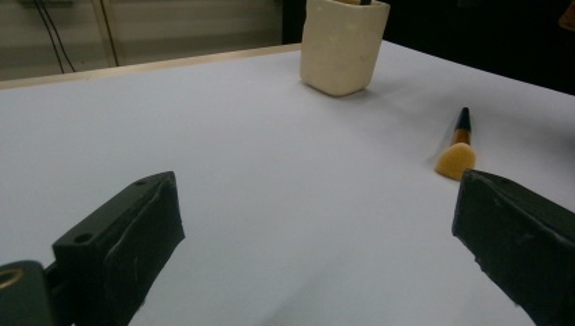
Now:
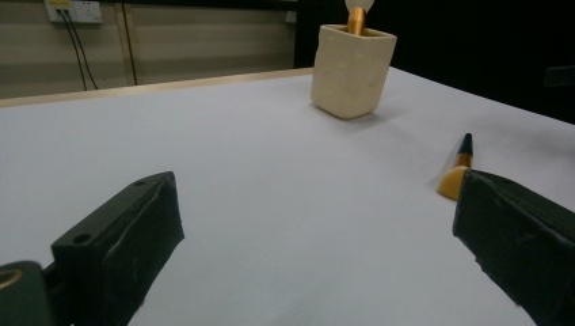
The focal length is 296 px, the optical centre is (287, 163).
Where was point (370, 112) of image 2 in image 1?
[363, 88]
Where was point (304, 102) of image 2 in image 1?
[293, 80]
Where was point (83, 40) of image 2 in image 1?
[55, 19]
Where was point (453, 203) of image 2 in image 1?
[453, 183]
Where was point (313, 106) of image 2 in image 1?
[303, 84]
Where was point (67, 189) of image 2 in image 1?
[33, 185]
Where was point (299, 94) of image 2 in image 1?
[287, 71]
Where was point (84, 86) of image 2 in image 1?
[61, 68]
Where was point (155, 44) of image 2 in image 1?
[135, 22]
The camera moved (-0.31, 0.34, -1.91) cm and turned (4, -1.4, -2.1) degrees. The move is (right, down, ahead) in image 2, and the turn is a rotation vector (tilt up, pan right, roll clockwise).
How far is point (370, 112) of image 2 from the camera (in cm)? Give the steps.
In image 1: (363, 88)
Lens distortion: small
Without the rotation = (363, 88) rotated by (-4, 1.4, 2.1) degrees = (372, 112)
Shift in x = 372 − 370 = 2 px, too small to triangulate
Estimated depth ≈ 42.8 cm
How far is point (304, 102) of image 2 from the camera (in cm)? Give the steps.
In image 1: (293, 80)
Lens distortion: small
Without the rotation = (293, 80) rotated by (-4, 1.4, 2.1) degrees = (303, 102)
Shift in x = 303 − 304 = -1 px, too small to triangulate
Estimated depth ≈ 44.4 cm
